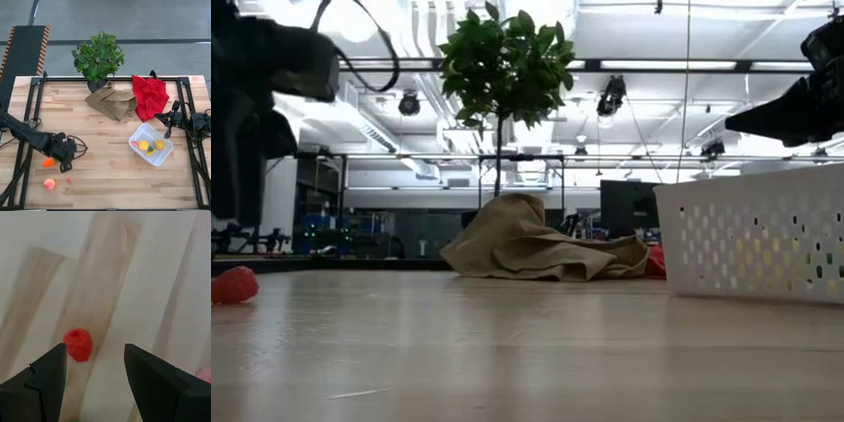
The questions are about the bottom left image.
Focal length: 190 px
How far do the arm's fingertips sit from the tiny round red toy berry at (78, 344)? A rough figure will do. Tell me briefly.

2 inches.

